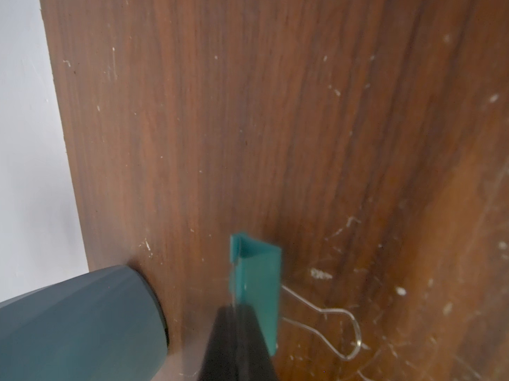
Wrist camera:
Is the grey-blue plant pot at (60,332) right of the gripper or left of it?

left

From the tips of the fingers, how far forward along the approach axis is the grey-blue plant pot at (60,332), in centimetres? Roughly is fine. Digits only.

4

